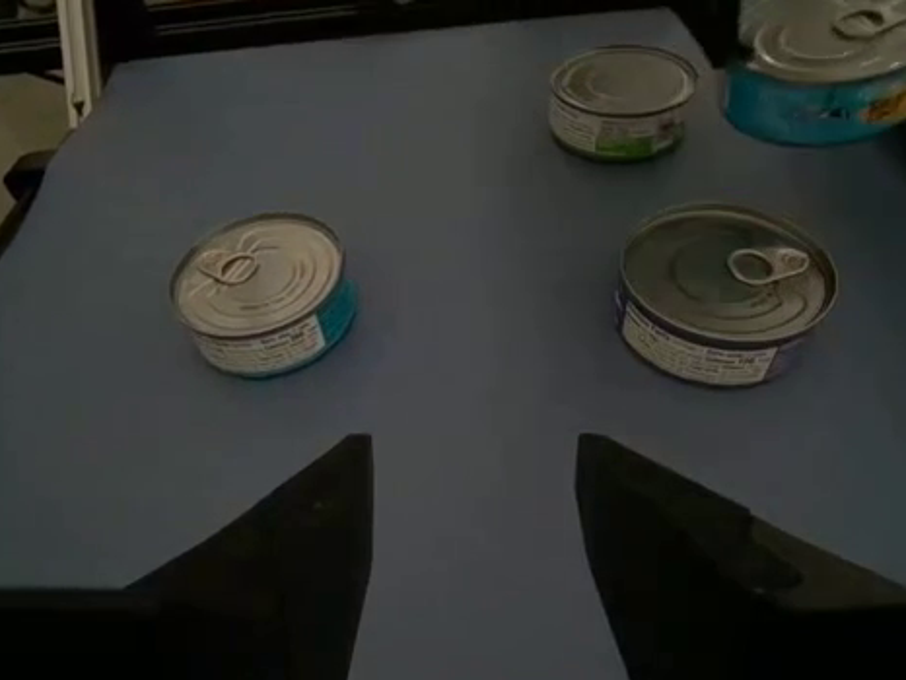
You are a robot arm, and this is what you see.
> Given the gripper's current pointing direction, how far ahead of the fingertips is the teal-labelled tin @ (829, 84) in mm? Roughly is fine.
123 mm.
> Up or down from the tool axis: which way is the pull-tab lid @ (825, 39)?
Up.
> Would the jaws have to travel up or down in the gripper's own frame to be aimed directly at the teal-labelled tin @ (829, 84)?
Up.
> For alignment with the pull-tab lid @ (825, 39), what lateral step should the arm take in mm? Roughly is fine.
Right: 127 mm.
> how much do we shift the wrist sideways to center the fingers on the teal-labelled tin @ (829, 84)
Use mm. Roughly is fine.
Right: 123 mm.
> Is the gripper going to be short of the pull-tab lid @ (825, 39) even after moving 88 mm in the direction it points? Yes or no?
Yes.
